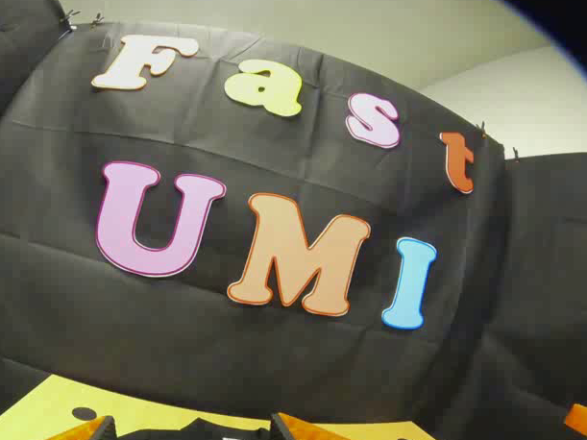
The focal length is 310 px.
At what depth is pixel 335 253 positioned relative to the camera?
0.788 m

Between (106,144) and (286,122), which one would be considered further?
(286,122)

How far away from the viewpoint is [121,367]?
0.545m

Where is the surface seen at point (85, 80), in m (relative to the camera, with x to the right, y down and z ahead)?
(-0.586, -0.550, 0.710)

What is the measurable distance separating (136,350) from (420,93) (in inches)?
56.47

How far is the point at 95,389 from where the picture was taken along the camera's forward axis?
0.466 m

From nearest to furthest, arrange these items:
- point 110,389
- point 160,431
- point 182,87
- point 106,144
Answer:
point 160,431
point 110,389
point 106,144
point 182,87

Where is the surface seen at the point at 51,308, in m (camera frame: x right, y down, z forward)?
(-0.561, 0.224, 0.519)

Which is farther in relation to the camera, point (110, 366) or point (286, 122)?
point (286, 122)

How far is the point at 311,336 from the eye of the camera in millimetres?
721

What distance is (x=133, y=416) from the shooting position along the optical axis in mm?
424

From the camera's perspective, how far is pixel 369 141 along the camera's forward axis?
0.930 m

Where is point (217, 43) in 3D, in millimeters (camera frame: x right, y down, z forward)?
(-188, -701, 871)

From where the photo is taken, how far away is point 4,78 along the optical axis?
0.510 metres

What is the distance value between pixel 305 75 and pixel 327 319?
849 millimetres

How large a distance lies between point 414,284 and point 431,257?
0.121 meters

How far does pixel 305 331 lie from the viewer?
718 mm

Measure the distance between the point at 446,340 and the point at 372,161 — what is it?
0.678 meters

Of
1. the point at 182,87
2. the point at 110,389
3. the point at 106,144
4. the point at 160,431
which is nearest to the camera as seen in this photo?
the point at 160,431

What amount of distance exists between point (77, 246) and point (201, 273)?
31.7cm

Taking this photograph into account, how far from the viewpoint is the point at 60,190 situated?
60.8cm

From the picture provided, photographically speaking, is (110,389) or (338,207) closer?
(110,389)

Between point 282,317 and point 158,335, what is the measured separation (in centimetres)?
30.6
